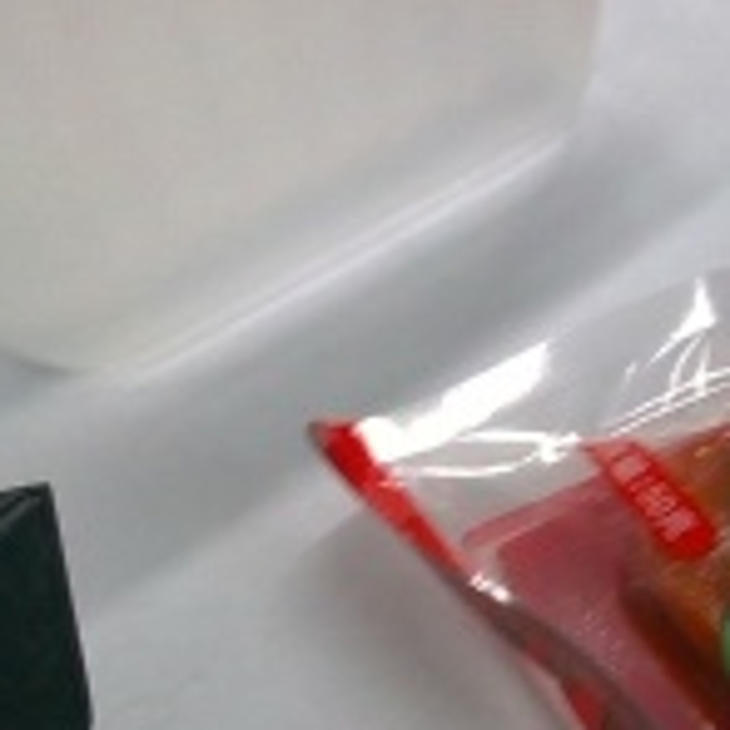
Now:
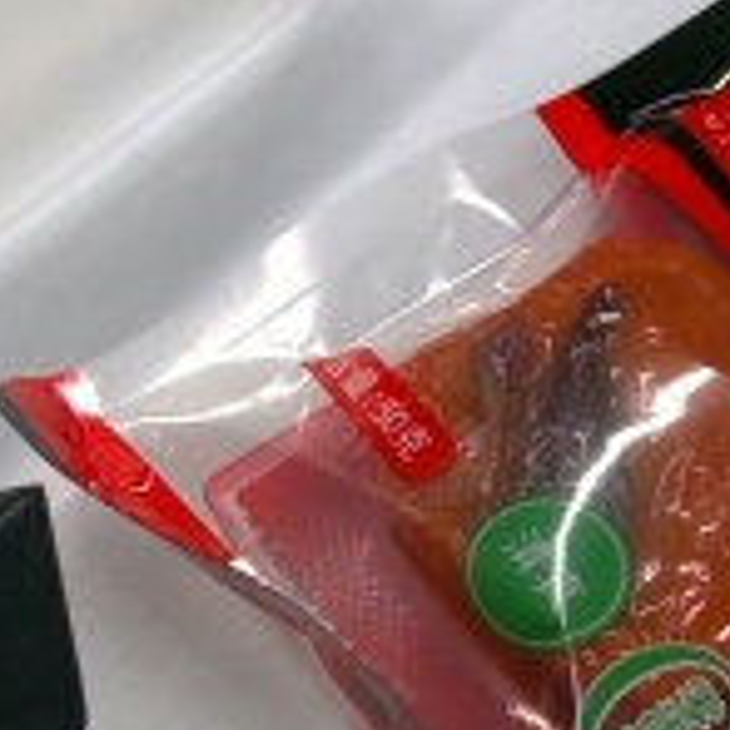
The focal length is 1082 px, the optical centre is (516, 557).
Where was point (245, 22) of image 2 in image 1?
[511, 148]
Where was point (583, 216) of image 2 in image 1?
out of view
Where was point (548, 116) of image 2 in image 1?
out of view
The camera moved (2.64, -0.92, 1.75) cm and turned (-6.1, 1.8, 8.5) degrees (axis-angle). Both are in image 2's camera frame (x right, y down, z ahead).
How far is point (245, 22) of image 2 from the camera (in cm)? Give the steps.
In image 1: (511, 148)
Lens distortion: small
Corrected for the turn = (511, 148) rotated by (6.1, -1.8, -8.5) degrees = (404, 18)
Parallax in x = 404 - 245 = 159 px
Pixels from centre = 404 - 516 = -112 px
Depth = (focal length * move right - pixels from centre * move ahead) / parallax = (1082 * 2.64 - (-112) * 1.75) / 159 = (2856.48 - (-196)) / 159 = 3052.48 / 159 = 19.2 cm
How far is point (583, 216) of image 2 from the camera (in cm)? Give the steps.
In image 1: out of view, so can't triangulate
Depth ≈ 14.9 cm
